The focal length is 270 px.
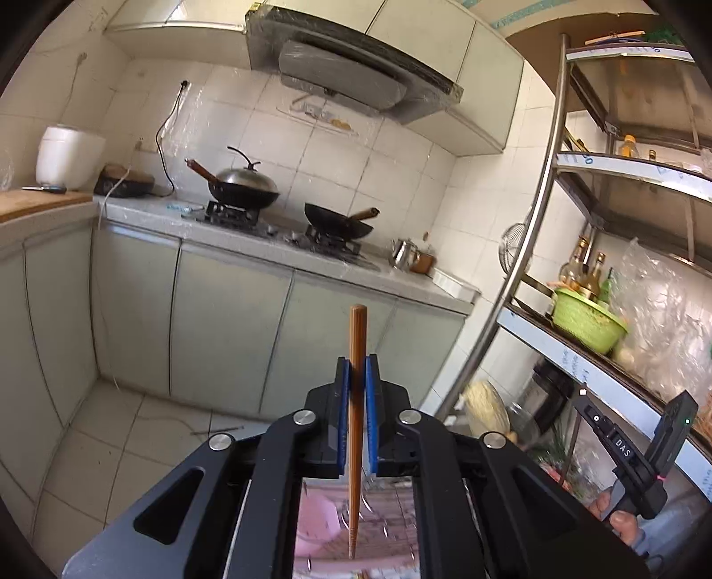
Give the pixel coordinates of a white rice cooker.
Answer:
[69,156]

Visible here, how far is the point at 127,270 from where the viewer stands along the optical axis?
0.684 meters

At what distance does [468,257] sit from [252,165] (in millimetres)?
1063

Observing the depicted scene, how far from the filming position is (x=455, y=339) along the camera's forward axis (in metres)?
1.189

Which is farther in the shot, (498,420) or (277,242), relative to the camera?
(277,242)

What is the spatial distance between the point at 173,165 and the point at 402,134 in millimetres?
1240

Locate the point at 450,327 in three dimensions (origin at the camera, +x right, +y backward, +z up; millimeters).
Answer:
(412, -1150, -146)

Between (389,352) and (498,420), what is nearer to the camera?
(498,420)

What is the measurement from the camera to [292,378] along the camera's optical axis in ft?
3.334

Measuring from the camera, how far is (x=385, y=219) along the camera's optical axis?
1486 millimetres

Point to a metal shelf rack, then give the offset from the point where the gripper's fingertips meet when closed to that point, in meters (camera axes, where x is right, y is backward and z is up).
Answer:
(525, 250), offset (0.377, -0.392, 0.132)

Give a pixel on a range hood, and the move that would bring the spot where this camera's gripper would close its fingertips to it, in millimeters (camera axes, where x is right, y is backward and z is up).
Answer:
(347, 67), offset (-37, -725, 978)

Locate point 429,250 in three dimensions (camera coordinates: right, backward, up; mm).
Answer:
(391, -1423, 234)

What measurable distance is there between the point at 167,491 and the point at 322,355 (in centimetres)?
99.5

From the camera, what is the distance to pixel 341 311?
38.29 inches

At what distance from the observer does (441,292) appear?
1.095 meters

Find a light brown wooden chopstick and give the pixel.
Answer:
(357, 339)

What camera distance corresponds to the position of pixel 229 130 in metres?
1.076

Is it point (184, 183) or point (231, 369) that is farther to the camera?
point (184, 183)

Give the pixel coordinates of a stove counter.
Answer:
(401,276)

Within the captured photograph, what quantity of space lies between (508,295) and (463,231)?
2.823ft

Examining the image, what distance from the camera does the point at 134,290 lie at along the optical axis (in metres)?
0.713
